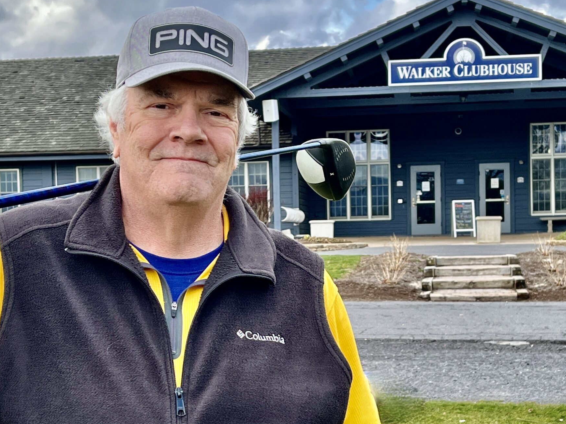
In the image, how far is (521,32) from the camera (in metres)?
16.0

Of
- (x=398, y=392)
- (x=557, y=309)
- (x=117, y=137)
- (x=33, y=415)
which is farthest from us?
(x=557, y=309)

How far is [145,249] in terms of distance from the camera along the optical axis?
1945 mm

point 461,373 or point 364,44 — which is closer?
point 461,373

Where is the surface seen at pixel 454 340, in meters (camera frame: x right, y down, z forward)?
(1.75, 1.32, 7.65)

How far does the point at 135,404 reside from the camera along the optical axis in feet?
5.57

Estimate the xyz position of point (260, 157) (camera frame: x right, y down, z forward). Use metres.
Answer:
(-0.07, -0.17, 2.28)

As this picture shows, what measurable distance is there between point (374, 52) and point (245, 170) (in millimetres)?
4789

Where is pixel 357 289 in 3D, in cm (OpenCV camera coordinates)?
(106, 110, 1065)

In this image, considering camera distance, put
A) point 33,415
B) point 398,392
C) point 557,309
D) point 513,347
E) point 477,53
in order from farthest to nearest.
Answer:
1. point 477,53
2. point 557,309
3. point 513,347
4. point 398,392
5. point 33,415

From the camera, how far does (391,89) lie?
15.6m

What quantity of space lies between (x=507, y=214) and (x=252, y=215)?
58.8 ft

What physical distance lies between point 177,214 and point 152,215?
71 millimetres

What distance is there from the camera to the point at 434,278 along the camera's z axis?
10972mm

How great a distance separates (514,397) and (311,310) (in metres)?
4.02

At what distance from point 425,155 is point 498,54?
11.4 ft

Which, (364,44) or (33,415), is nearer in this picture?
(33,415)

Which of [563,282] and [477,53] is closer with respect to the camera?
[563,282]

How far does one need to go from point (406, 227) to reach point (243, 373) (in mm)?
18076

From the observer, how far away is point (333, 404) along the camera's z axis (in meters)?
1.95

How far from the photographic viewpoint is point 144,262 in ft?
6.16

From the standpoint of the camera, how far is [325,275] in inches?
84.6

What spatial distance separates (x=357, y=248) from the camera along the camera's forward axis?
50.4 feet
